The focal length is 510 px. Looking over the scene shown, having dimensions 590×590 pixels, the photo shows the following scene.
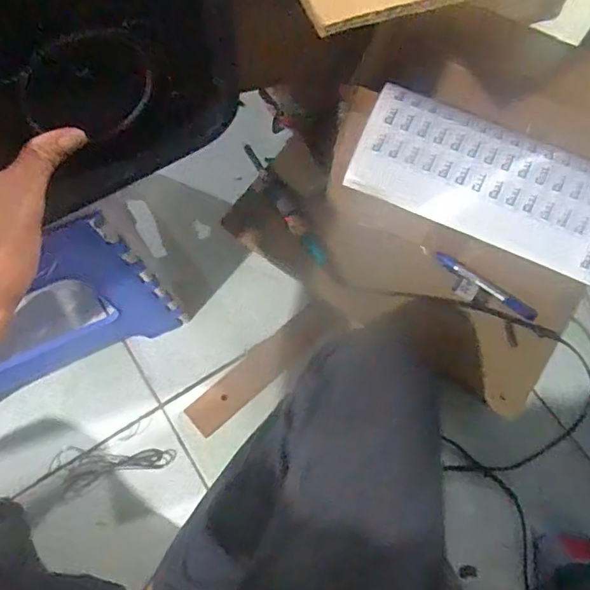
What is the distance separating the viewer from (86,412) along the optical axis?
1.983ft

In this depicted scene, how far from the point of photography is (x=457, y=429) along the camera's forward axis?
24.60 inches

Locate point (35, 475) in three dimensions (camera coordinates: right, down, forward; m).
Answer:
(-0.292, 0.204, 0.571)

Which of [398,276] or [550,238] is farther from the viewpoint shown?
[398,276]

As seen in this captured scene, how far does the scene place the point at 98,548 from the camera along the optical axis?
548 millimetres

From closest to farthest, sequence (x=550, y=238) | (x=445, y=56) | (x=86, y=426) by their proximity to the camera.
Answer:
(x=550, y=238) < (x=445, y=56) < (x=86, y=426)

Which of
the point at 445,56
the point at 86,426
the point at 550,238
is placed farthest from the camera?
the point at 86,426

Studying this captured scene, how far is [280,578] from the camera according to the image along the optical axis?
1.265ft

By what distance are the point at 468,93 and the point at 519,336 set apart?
27.5cm

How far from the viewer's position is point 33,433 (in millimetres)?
592

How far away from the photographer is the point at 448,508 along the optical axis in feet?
1.93

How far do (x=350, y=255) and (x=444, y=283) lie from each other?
112 mm

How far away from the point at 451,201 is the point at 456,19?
0.22 metres

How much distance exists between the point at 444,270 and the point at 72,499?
0.49 metres

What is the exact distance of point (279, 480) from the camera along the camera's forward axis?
430 mm

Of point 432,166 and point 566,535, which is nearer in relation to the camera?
point 432,166

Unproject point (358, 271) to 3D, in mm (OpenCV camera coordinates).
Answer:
(75, -28, 597)

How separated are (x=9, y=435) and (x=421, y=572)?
477mm

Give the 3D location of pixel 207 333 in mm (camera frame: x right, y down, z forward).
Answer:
(-112, 49, 649)

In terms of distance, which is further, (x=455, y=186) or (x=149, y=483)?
(x=149, y=483)

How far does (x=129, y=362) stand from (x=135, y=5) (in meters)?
0.43

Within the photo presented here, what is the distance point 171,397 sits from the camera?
0.62 metres

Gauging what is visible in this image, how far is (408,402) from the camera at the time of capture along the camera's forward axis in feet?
1.42
